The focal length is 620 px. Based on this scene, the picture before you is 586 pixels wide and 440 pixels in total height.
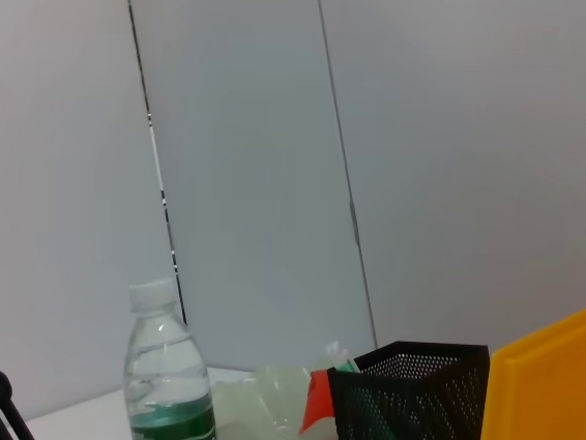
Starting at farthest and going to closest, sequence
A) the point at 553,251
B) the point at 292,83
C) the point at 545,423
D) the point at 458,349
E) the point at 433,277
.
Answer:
1. the point at 292,83
2. the point at 433,277
3. the point at 553,251
4. the point at 458,349
5. the point at 545,423

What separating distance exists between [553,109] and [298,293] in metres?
0.385

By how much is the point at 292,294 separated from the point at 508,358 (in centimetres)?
48.8

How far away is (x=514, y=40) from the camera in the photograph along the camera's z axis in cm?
53.2

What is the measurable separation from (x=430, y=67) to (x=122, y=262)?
1.832 ft

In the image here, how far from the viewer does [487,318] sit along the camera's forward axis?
587 mm

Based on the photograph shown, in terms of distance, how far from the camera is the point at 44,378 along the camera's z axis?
2.815 ft

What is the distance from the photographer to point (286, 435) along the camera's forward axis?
58.6cm

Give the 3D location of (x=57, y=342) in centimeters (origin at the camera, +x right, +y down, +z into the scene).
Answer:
(-32.3, 16.8, 87.4)

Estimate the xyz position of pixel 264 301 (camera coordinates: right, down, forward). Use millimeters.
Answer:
(-38, 110, 840)

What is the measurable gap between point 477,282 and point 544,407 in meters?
0.273

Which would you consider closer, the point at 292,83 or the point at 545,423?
the point at 545,423

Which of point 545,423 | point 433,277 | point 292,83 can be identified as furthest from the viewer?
point 292,83

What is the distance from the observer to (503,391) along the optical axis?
0.308 m

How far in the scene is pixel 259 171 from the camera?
810mm

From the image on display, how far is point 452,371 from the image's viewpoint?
0.353 metres

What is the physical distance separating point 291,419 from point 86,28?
660 millimetres

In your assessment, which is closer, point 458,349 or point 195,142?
point 458,349

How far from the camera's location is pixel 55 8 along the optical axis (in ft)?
3.007

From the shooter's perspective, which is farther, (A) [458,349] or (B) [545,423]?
(A) [458,349]

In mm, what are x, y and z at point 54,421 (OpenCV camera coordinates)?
(-302, 256, 807)

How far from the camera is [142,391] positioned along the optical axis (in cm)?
43.6

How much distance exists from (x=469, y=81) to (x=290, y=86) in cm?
24.3
